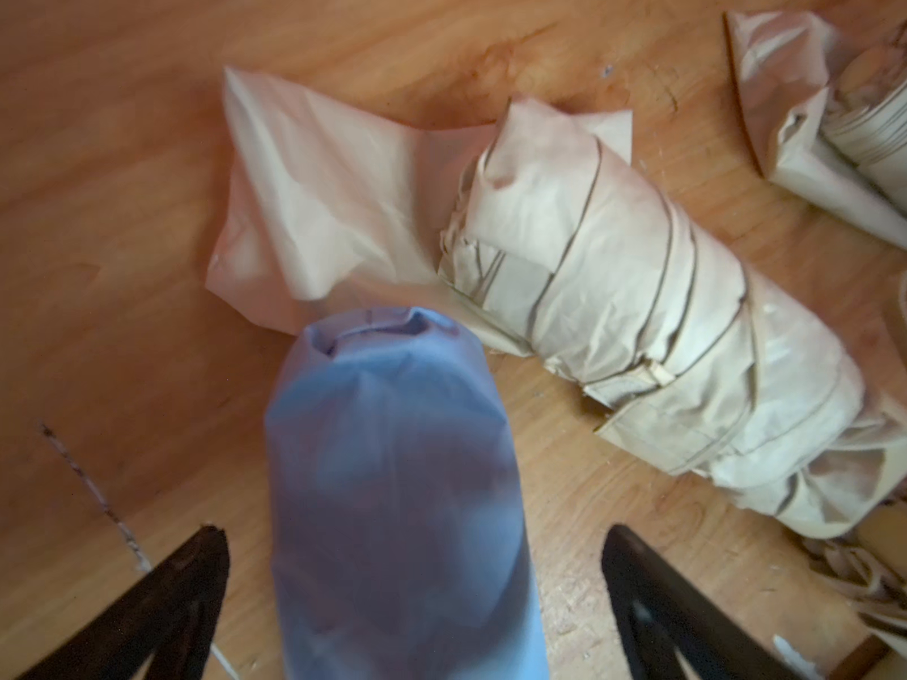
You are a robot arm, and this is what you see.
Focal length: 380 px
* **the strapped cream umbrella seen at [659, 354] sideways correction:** Right by 7.3 cm
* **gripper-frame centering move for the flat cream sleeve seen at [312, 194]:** Left by 2.4 cm, up by 7.4 cm
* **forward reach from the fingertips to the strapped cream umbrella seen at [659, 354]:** 3.6 cm
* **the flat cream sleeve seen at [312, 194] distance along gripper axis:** 3.3 cm
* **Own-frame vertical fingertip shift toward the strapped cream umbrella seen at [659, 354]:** Up
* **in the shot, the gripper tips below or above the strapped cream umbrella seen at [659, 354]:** Below
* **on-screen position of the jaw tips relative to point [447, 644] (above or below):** Above
